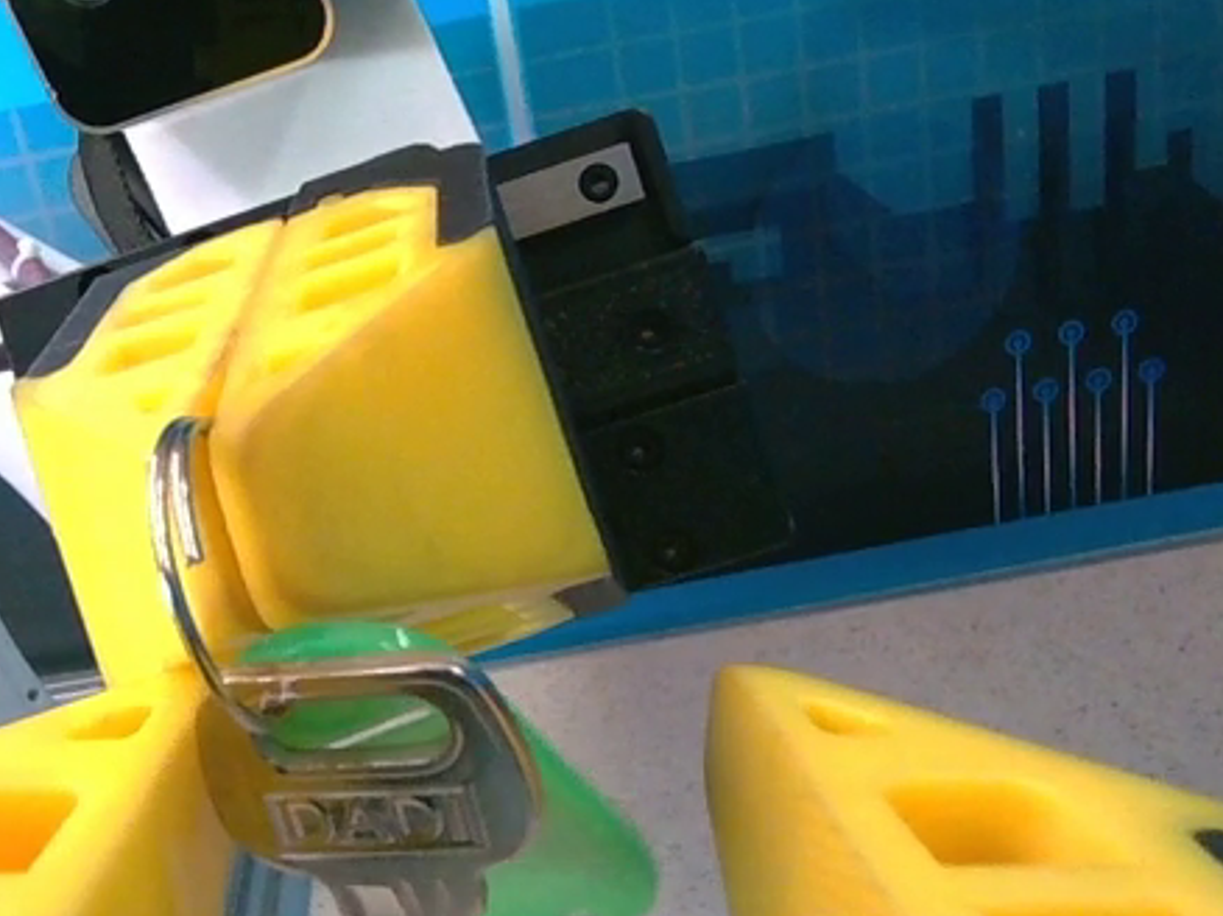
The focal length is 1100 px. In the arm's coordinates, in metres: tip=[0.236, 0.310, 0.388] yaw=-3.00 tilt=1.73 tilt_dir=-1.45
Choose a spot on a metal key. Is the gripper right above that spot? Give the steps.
Metal key: pixel (406, 822)
Where the gripper would land: (472, 721)
Gap right in the image ≈ -0.005 m
Gap up in the image ≈ -0.011 m
Image right, in the arm's axes = (cos(yaw), sin(yaw)) = (cos(-3.00), sin(-3.00)) = (-0.990, -0.141)
Image up, in the arm's axes = (-sin(yaw), cos(yaw)) = (0.141, -0.990)
Move = gap right × image right + gap up × image up = -0.005 × (-0.990, -0.141) + (-0.011) × (0.141, -0.990) = (0.003, 0.012) m
Target = tip + move = (0.236, 0.310) + (0.003, 0.012) = (0.239, 0.322) m
Distance to move = √(0.003² + 0.012²) = 0.012 m
Lined up (within 0.02 m)? 0.012 < 0.02, so yes
